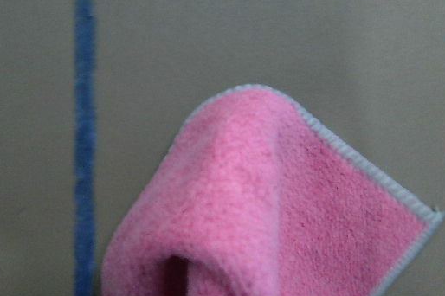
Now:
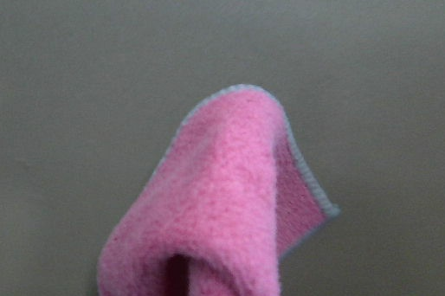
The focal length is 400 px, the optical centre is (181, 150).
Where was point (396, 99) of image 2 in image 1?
out of view
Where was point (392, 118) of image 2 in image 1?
out of view
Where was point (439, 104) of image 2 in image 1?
out of view
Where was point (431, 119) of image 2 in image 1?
out of view
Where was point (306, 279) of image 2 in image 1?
out of view
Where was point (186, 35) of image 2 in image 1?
out of view
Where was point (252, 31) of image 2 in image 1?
out of view
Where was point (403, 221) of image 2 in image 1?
out of view
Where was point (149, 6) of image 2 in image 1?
out of view
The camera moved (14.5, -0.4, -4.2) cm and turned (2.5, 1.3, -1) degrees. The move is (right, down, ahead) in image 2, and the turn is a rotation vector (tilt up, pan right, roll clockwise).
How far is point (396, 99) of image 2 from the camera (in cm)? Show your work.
Match in image 1: out of view, so can't triangulate
Estimated depth ≈ 21.4 cm
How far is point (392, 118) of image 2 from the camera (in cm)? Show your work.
Match in image 1: out of view, so can't triangulate
Estimated depth ≈ 21.5 cm
